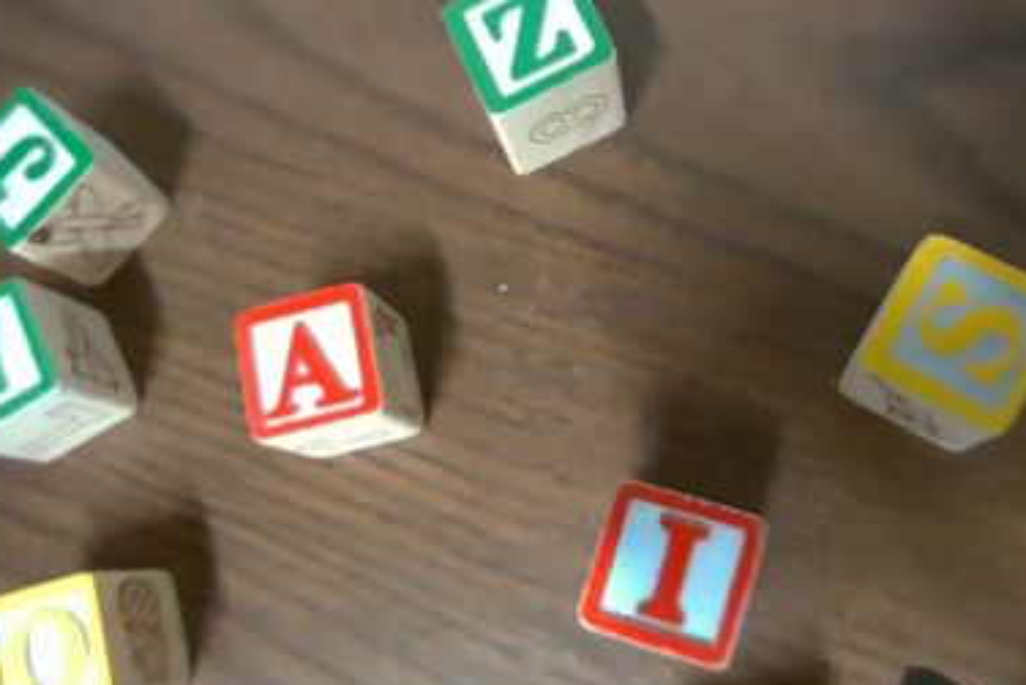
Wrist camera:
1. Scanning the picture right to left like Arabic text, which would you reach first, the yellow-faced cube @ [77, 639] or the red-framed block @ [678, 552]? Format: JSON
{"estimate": "the red-framed block"}
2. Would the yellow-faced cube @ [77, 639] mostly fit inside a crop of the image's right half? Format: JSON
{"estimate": "no"}
